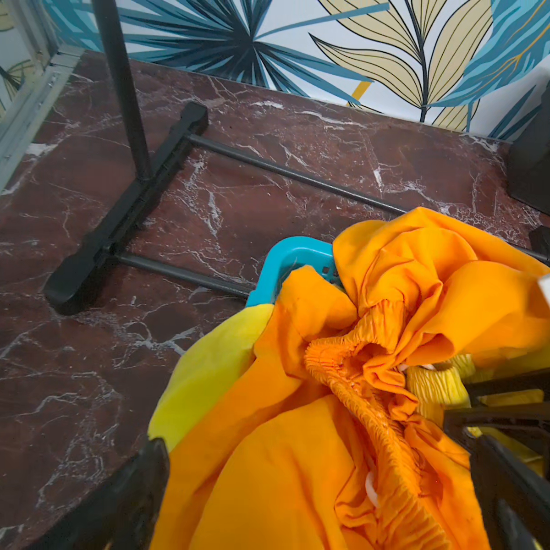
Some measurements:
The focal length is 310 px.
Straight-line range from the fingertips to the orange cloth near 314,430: 9.6cm.
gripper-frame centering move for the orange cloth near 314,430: 0.4cm to the left and 7.3cm down.
